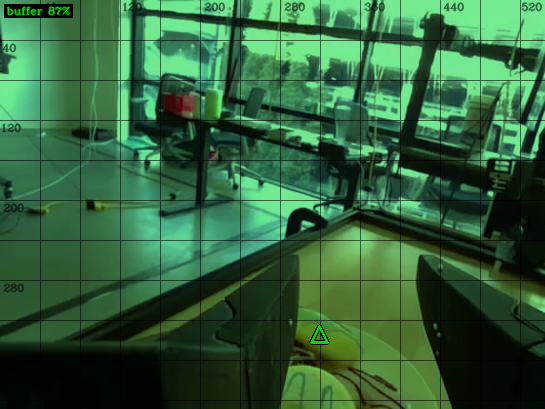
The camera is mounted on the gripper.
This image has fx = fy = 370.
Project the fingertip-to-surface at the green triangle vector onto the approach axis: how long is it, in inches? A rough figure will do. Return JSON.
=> {"estimate_in": 6}
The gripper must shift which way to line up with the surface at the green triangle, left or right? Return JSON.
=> {"estimate": "left"}
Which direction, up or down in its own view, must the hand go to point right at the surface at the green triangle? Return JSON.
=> {"estimate": "down"}
